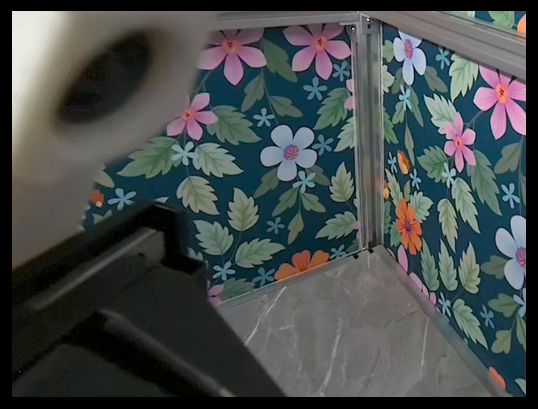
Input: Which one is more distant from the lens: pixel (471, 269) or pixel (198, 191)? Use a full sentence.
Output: Between pixel (198, 191) and pixel (471, 269), the one that lies farther from the camera is pixel (198, 191).
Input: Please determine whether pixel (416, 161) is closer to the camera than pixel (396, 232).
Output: yep
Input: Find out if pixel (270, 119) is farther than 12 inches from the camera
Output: yep
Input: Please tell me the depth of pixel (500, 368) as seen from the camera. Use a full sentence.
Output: The camera sees pixel (500, 368) at a depth of 20.5 inches.
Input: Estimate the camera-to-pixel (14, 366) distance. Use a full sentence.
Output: The z-distance from the camera to pixel (14, 366) is 3.8 inches.
